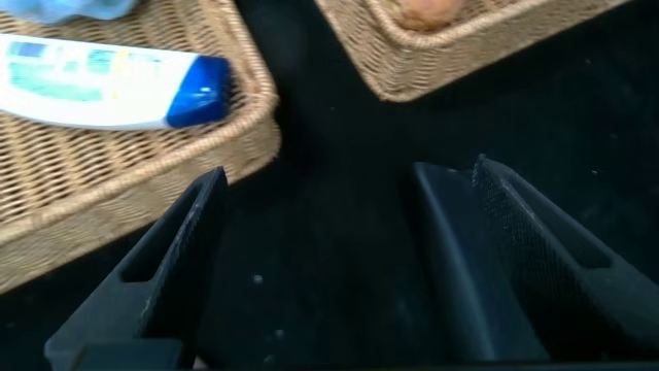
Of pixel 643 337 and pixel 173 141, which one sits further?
pixel 173 141

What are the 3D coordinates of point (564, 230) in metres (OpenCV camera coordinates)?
(0.061, 0.012, 0.083)

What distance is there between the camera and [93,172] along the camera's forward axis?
9.28 inches

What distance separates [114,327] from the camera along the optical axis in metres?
0.065

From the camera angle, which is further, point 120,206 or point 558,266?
point 120,206

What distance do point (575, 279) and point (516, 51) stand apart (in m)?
0.285

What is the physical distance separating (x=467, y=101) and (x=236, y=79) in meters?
0.187

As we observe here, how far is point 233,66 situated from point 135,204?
4.67 inches

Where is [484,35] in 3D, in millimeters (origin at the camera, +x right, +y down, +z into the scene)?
(117, -108, 240)

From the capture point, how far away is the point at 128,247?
0.746ft

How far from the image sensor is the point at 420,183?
213mm

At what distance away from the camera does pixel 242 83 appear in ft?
0.792

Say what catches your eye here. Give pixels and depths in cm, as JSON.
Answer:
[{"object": "toothpaste tube", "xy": [103, 71], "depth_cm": 21.4}]

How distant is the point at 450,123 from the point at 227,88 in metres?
0.176

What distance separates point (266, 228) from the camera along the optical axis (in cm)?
23.5

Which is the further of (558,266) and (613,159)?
(613,159)

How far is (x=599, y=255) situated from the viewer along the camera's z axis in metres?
0.077

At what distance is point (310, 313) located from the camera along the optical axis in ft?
0.716
